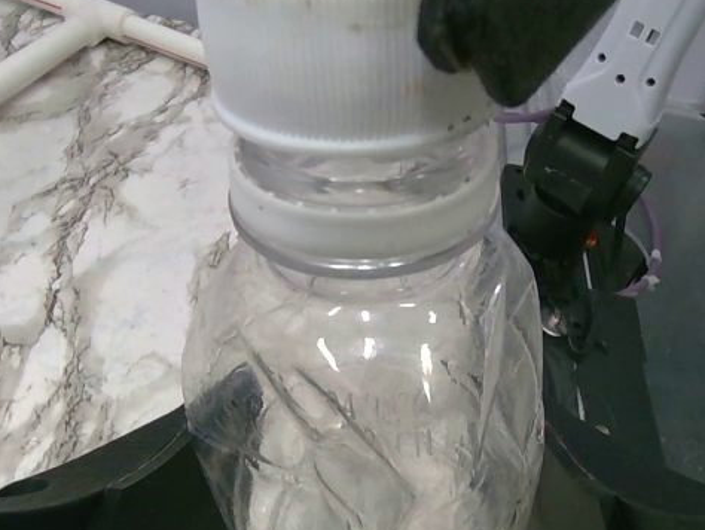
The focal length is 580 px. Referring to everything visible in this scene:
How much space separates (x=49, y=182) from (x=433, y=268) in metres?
0.509

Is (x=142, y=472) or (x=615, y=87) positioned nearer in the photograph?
(x=142, y=472)

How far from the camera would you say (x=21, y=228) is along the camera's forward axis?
473mm

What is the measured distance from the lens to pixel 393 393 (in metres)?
0.073

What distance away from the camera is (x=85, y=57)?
0.623m

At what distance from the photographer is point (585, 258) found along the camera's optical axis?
1.685 feet

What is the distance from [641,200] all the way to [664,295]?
12.6 cm

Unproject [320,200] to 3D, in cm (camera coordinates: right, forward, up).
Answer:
(-0.3, 6.5, 0.7)

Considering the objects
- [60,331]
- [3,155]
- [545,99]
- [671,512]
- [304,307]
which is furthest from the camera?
[545,99]

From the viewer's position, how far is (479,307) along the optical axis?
0.079 metres

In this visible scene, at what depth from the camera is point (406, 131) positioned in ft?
0.183

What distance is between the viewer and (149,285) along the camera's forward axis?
0.452 m

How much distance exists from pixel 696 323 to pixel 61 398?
0.499m

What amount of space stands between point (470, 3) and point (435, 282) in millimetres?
40

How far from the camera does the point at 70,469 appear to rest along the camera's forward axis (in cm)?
8.8

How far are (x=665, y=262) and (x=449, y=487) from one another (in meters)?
0.533

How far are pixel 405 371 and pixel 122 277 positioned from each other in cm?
42.0

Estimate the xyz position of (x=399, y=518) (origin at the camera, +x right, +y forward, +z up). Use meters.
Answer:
(0.006, 0.077, -0.034)

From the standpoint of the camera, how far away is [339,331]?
0.244 feet

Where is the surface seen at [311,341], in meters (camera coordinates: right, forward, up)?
(-0.005, 0.075, -0.010)

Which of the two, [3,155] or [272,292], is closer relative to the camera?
[272,292]

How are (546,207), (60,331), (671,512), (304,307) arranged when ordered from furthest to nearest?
(546,207) > (60,331) > (304,307) > (671,512)

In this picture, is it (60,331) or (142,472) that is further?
(60,331)
